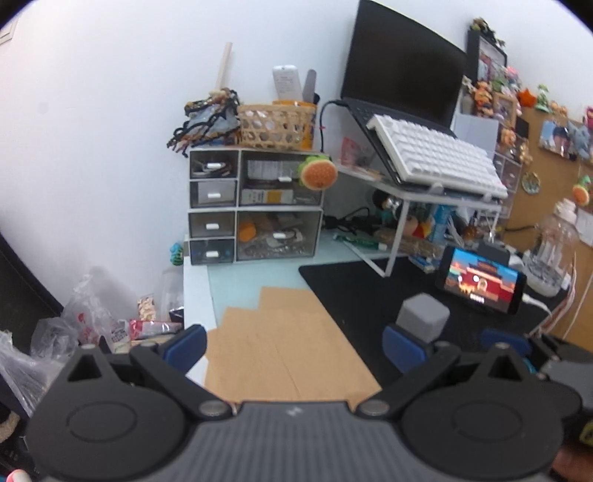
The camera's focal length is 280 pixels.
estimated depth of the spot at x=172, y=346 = 4 inches
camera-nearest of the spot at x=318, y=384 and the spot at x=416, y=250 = The spot at x=318, y=384
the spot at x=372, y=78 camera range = 18 inches
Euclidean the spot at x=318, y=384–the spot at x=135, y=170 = 20 inches
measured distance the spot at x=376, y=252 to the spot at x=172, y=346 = 20 inches
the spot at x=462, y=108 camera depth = 25 inches
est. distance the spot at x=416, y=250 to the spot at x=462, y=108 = 21 inches
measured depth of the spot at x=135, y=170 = 18 inches
